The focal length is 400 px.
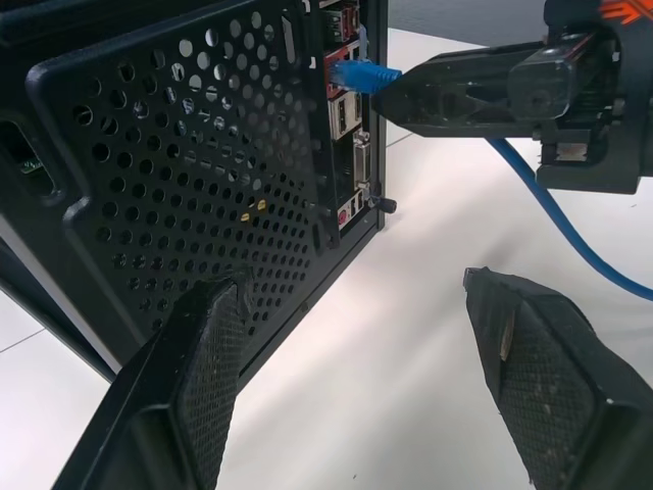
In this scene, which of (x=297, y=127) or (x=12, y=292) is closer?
(x=297, y=127)

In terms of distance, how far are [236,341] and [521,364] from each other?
0.198 ft

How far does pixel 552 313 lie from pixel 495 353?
20mm

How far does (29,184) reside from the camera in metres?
0.098

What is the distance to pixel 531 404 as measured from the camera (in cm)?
7.2

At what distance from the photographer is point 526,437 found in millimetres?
74

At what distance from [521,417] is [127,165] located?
0.118 m

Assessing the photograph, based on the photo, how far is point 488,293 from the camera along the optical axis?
0.090m

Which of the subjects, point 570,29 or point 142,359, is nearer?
point 142,359

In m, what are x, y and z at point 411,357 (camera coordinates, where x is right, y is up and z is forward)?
(0.045, -0.059, 0.212)

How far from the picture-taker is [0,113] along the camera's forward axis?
89 mm

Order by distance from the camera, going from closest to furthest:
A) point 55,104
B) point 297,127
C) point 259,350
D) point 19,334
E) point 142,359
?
point 142,359
point 55,104
point 297,127
point 259,350
point 19,334

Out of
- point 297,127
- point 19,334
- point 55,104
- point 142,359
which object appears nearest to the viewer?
point 142,359

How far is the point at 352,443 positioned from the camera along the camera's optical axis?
181 mm

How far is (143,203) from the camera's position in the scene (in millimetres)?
125

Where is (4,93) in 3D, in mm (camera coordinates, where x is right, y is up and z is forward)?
(-71, 34, 88)

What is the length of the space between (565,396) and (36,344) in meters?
0.282

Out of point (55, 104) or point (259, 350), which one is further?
point (259, 350)

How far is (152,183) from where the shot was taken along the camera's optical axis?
0.410 feet

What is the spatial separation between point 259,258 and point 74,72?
0.105 meters

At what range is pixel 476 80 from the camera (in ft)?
0.441

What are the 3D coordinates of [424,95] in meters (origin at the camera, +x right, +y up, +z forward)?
(0.037, 0.057, 0.151)

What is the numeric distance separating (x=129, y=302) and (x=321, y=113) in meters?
0.116
